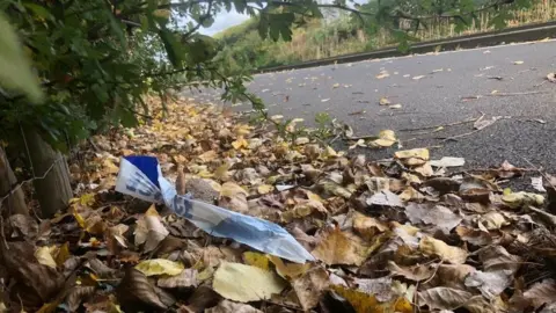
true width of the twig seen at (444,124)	0.5 cm
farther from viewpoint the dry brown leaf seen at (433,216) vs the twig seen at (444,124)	The twig
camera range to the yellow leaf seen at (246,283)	81.6 cm
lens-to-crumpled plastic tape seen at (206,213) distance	96.9 cm
